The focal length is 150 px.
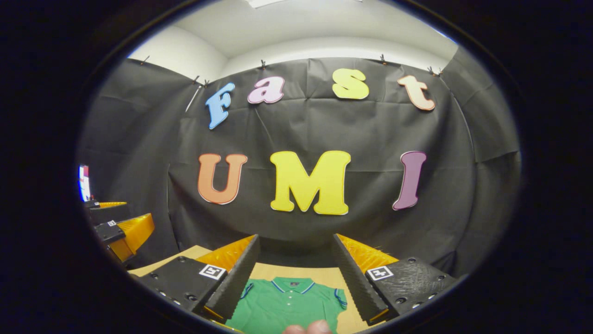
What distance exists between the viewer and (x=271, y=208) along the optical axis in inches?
25.78

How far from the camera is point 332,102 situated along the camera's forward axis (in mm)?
658

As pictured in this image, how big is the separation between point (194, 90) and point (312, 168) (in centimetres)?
122.5

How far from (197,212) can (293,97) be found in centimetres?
91.3

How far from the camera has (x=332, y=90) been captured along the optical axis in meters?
0.664

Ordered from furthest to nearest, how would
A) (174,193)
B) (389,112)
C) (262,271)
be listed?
(174,193)
(389,112)
(262,271)

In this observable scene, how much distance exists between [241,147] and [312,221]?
0.546m

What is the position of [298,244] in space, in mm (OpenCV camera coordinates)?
(5, 388, 621)

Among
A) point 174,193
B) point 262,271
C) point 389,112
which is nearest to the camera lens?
point 262,271

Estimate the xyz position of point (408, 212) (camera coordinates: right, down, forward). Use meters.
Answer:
(0.530, 0.224, 0.534)

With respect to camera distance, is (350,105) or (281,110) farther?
(281,110)

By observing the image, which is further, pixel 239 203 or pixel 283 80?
pixel 283 80

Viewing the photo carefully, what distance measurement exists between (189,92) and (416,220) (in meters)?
1.808

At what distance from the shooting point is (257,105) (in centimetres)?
74.6

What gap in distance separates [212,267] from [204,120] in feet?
3.393

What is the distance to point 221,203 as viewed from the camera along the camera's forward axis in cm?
67.9

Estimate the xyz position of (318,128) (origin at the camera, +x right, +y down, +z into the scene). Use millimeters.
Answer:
(98, -223, 653)

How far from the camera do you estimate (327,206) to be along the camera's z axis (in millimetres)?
608

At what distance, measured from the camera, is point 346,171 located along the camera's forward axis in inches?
23.80

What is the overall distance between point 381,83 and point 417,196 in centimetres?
71.8

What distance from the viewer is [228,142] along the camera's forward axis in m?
0.746

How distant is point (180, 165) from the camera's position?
71.7cm

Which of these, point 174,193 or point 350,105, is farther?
point 174,193
